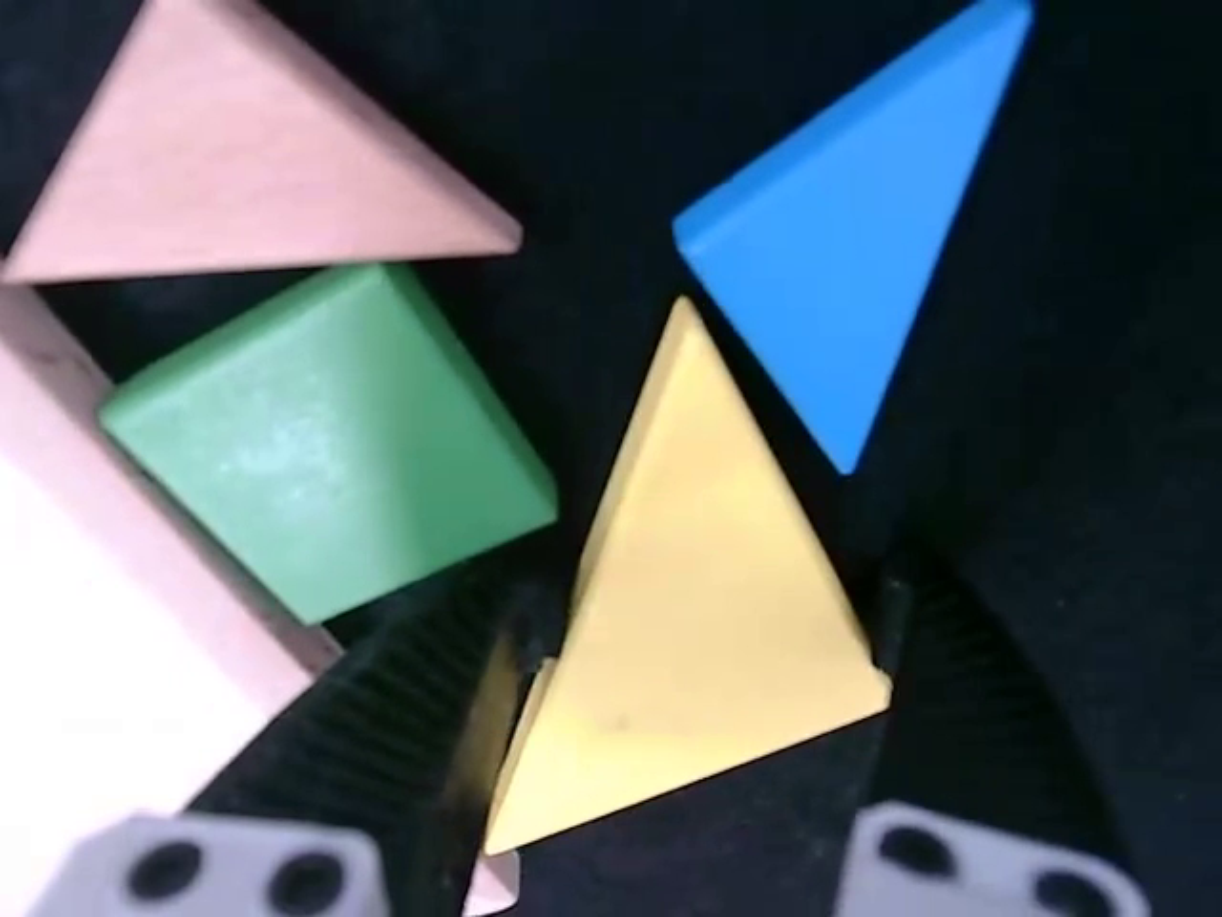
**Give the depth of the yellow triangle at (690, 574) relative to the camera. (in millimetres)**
Roughly 105 mm.

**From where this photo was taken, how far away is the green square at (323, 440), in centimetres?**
Roughly 8.8 cm.

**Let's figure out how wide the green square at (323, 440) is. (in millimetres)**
Roughly 35 mm.

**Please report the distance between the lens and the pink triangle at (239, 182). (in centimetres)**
Roughly 7.3 cm.

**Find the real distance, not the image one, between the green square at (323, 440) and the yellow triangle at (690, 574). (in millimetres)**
Roughly 46 mm.

